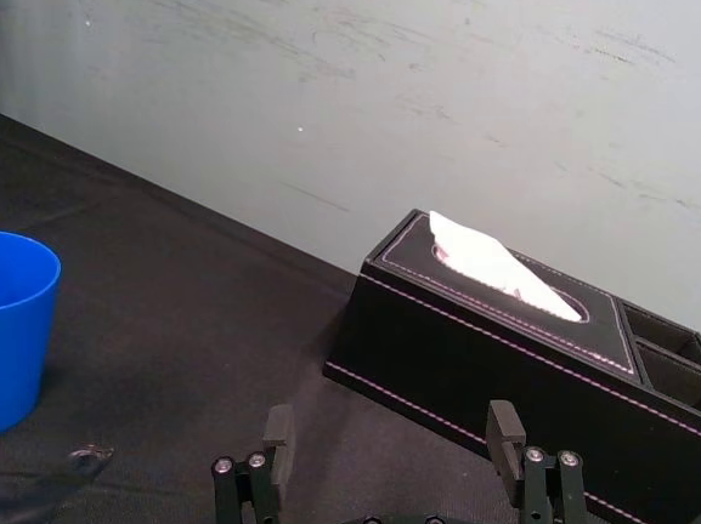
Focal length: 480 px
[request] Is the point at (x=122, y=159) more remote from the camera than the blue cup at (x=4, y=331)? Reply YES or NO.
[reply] YES
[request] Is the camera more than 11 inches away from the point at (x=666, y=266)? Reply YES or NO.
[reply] YES
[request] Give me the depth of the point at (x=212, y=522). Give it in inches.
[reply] ~8.8 inches
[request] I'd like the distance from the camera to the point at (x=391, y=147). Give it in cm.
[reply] ~66.7 centimeters
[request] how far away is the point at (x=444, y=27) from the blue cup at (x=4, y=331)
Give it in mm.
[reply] ~571 millimeters
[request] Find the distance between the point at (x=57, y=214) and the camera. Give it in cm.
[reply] ~40.4 centimeters
